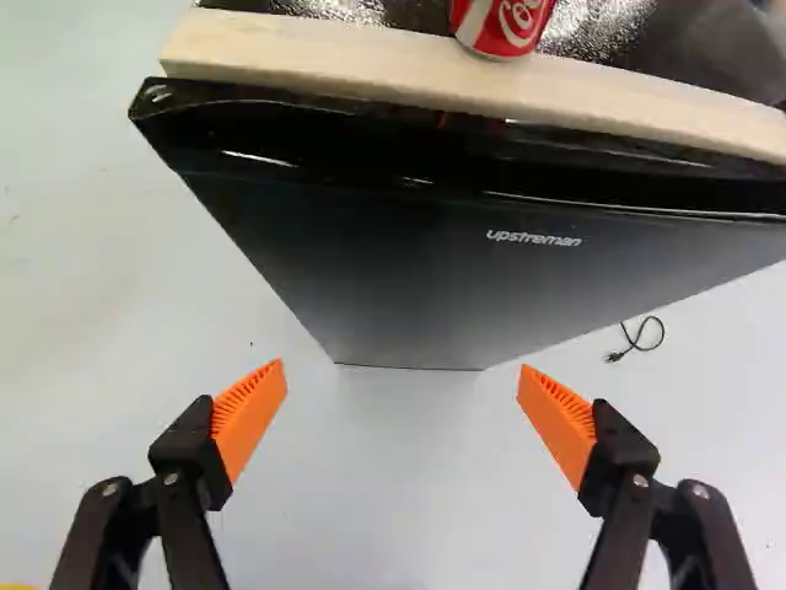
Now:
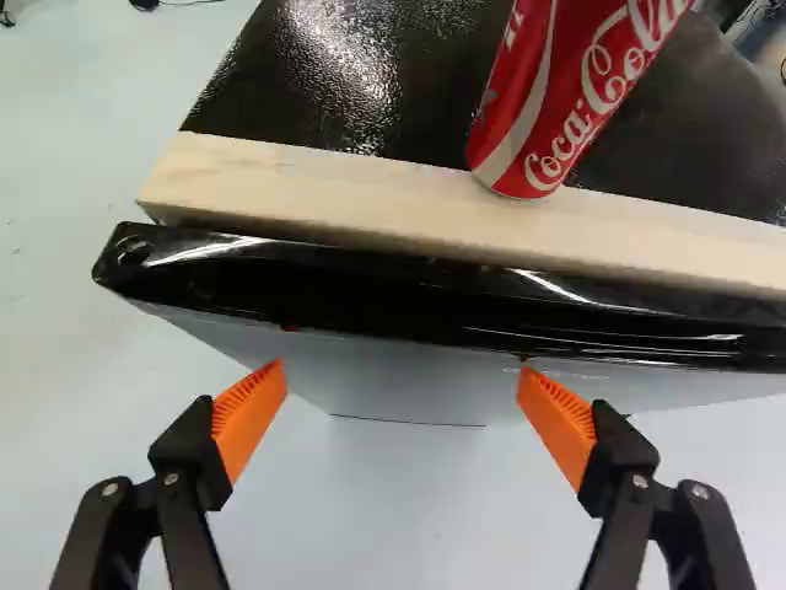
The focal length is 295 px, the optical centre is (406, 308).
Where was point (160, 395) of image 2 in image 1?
[170, 348]
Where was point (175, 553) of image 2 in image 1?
on the gripper
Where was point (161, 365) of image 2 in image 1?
[169, 320]
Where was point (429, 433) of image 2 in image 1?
[429, 379]
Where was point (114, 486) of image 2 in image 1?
on the gripper
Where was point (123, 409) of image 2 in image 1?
[136, 362]
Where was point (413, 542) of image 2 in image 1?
[416, 476]
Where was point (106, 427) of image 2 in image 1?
[120, 378]
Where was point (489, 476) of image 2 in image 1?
[487, 417]
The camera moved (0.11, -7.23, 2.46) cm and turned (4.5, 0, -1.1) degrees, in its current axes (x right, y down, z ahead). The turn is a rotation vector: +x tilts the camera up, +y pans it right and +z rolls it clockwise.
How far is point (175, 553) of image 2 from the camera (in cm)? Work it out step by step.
Same point in image 1: it moves with the camera, so can't triangulate
Estimated depth ≈ 8.1 cm
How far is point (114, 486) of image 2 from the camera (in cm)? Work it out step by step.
Same point in image 1: it moves with the camera, so can't triangulate
Estimated depth ≈ 9.8 cm
